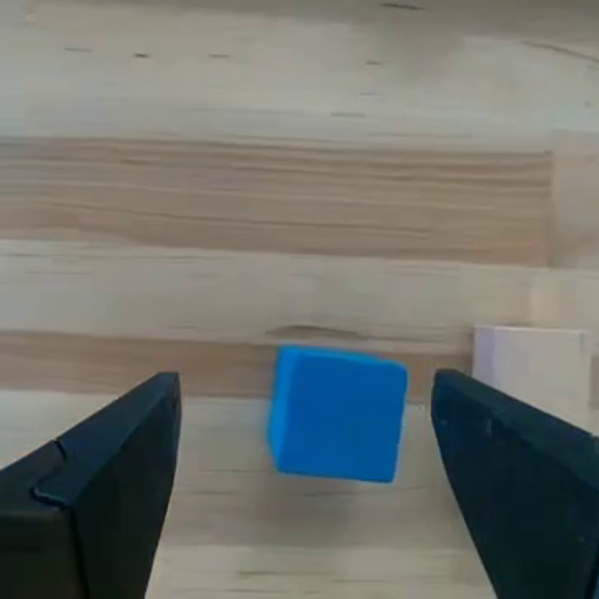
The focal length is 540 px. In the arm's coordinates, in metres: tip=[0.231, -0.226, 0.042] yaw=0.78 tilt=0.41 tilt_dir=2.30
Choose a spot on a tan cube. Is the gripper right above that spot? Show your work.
Tan cube: pixel (529, 365)
Spot straight below the gripper: (302, 378)
Gap right in the image ≈ 0.070 m
Gap up in the image ≈ 0.001 m
Image right, in the arm's axes = (cos(yaw), sin(yaw)) = (cos(0.78), sin(0.78)) = (0.711, 0.703)
Image up, in the arm's axes = (-sin(yaw), cos(yaw)) = (-0.703, 0.711)
Move = gap right × image right + gap up × image up = 0.070 × (0.711, 0.703) + 0.001 × (-0.703, 0.711) = (0.049, 0.050) m
Goal = tip + move = (0.231, -0.226) + (0.049, 0.050) = (0.280, -0.176) m
Length of the move = √(0.049² + 0.050²) = 0.070 m
Lined up (within 0.02 m)? 0.070 ≥ 0.02, so no
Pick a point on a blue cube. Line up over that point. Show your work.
Blue cube: pixel (338, 413)
Spot straight below the gripper: (302, 378)
Gap right in the image ≈ 0.009 m
Gap up in the image ≈ -0.008 m
Image right, in the arm's axes = (cos(yaw), sin(yaw)) = (cos(0.78), sin(0.78)) = (0.711, 0.703)
Image up, in the arm's axes = (-sin(yaw), cos(yaw)) = (-0.703, 0.711)
Move = gap right × image right + gap up × image up = 0.009 × (0.711, 0.703) + (-0.008) × (-0.703, 0.711) = (0.012, 0.001) m
Goal = tip + move = (0.231, -0.226) + (0.012, 0.001) = (0.243, -0.225) m
Length of the move = √(0.012² + 0.001²) = 0.012 m
Already lined up (within 0.02 m)? 0.012 < 0.02, so yes
